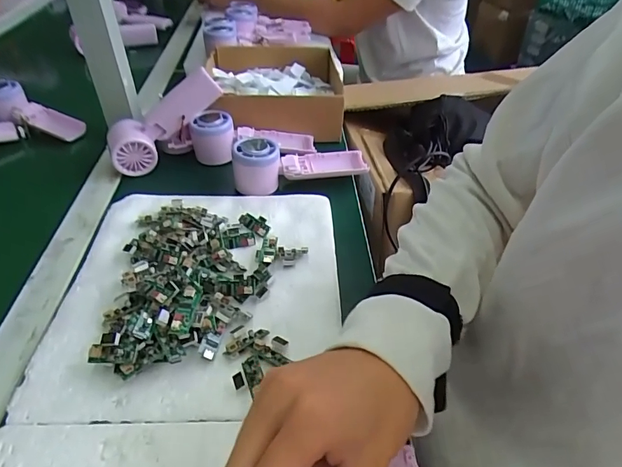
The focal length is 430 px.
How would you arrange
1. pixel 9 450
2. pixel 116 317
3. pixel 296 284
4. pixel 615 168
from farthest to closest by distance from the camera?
1. pixel 296 284
2. pixel 116 317
3. pixel 9 450
4. pixel 615 168

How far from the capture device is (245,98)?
0.575 m

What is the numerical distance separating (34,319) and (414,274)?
33.1cm

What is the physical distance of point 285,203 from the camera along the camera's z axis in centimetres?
50.7

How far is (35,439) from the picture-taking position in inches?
11.66

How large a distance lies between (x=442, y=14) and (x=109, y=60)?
0.684 meters

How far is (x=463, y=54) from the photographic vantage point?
3.357 ft

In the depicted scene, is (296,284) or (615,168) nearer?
(615,168)

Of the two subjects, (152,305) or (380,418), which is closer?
(380,418)

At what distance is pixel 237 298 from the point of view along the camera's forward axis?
387mm

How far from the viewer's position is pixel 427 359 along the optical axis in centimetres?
25.9

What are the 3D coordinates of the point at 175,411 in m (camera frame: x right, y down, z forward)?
(-0.099, 0.130, 0.317)

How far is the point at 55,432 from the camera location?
301mm

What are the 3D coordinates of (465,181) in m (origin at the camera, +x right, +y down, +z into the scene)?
(0.127, -0.042, 0.356)

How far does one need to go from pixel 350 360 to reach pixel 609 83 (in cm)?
19.4

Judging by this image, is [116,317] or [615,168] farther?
[116,317]

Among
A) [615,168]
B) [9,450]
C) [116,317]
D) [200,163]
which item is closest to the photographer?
[615,168]

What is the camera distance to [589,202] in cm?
21.4

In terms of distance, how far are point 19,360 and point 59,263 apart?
11.4cm

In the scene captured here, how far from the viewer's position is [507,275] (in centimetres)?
27.7

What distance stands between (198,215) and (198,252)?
0.188 feet

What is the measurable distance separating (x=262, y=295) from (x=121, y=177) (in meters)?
0.278

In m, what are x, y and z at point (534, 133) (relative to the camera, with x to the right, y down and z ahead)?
(0.154, -0.069, 0.300)
